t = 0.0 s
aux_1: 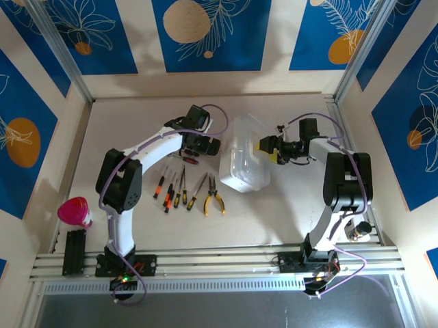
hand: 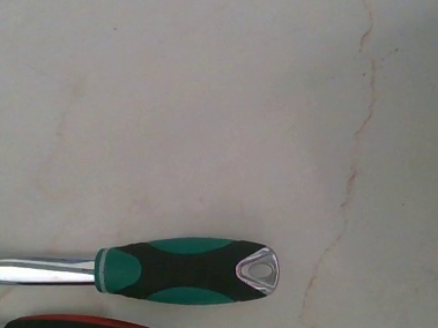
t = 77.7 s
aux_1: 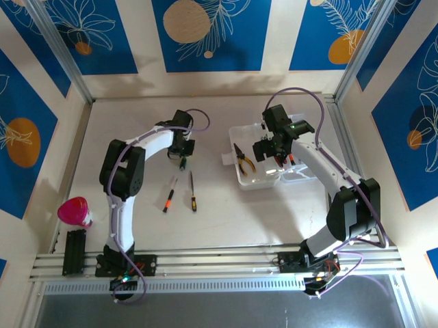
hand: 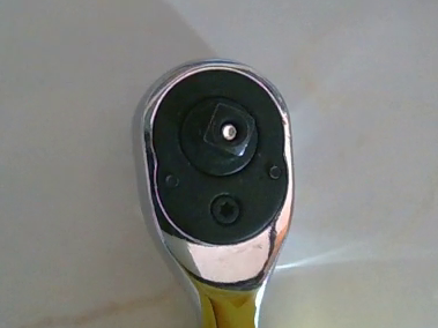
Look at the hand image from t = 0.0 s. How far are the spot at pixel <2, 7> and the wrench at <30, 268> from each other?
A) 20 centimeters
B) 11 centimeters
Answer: B) 11 centimeters
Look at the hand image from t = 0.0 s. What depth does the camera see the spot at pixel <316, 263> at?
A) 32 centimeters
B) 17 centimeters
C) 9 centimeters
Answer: B) 17 centimeters
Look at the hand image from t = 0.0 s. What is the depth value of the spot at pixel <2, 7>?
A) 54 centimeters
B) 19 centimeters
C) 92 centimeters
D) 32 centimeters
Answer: B) 19 centimeters
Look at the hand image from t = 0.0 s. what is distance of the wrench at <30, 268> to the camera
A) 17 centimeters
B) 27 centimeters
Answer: A) 17 centimeters
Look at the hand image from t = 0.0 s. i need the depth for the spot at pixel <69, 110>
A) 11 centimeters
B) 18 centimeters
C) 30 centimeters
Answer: B) 18 centimeters
